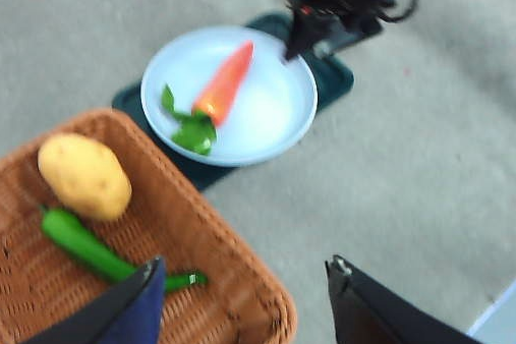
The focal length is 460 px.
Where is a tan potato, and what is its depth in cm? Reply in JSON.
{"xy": [80, 168], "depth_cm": 41.5}
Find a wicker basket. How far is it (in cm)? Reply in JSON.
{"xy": [225, 328], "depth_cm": 42.1}
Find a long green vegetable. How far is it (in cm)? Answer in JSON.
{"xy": [60, 224], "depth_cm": 42.5}
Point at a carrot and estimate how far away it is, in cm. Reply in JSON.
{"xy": [216, 99], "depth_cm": 52.1}
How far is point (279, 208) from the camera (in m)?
0.493
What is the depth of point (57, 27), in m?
0.615
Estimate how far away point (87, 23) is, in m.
0.622
